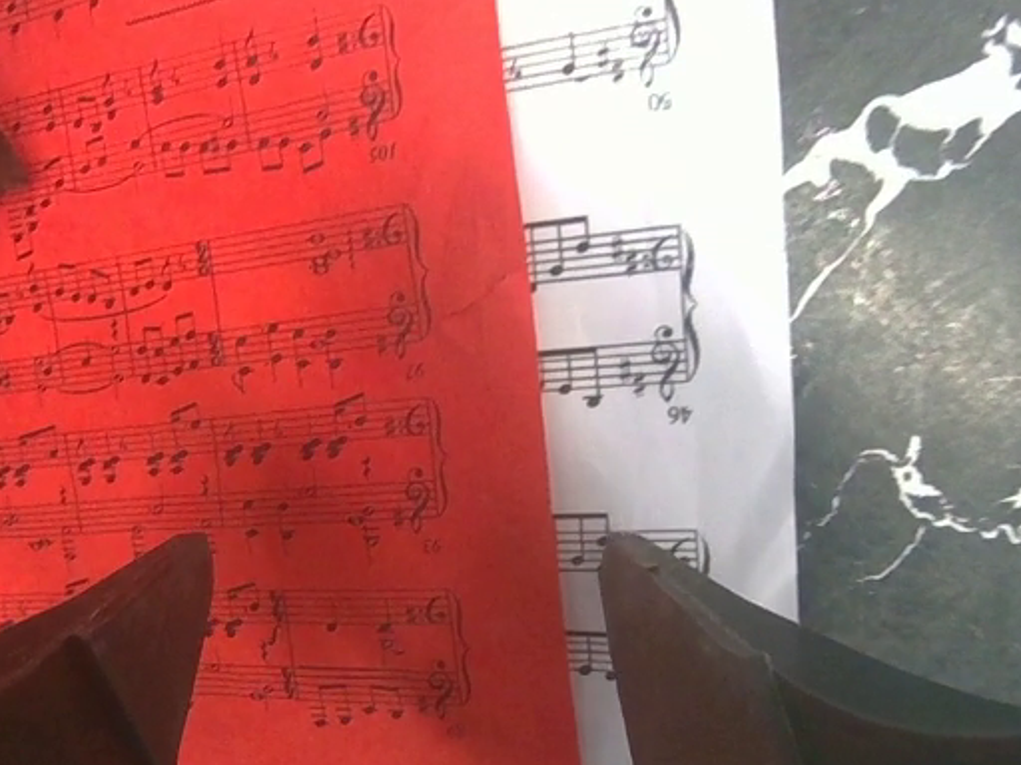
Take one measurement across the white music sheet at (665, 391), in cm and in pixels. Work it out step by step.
Physical span ~ 4.1 cm
Opposite edges: (543, 399), (789, 383)
Span in pixels = sqrt((789 - 543)**2 + (399 - 383)**2) = 247 px
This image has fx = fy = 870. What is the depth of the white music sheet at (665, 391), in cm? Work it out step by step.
Depth = focal length * physical span / span in pixels = 870 * 4.1 / 247 = 14.4 cm
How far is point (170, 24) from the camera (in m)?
0.16
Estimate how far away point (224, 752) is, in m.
0.18
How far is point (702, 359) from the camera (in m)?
0.15
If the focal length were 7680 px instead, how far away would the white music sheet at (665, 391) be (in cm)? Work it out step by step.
Depth = focal length * physical span / span in pixels = 7680 * 4.1 / 247 = 127.5 cm
